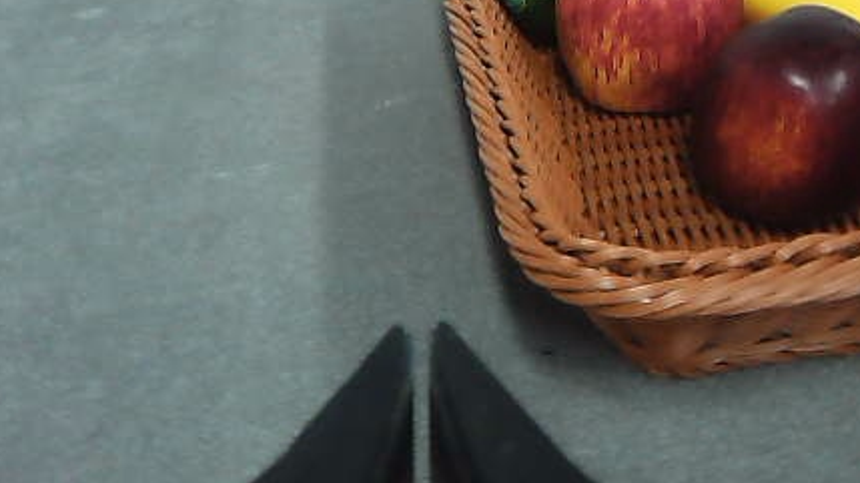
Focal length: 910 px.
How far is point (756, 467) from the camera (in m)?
0.234
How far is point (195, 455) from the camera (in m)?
0.255
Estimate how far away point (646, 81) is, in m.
0.334
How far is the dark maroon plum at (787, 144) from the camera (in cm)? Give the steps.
Real span ~ 6.7 cm
Endpoints: (750, 219), (850, 20)
Apparent span = sqrt((850 - 750)**2 + (219 - 20)**2) = 223 px
Distance = focal length * real span / apparent span = 910 * 6.7 / 223 = 27.3 cm
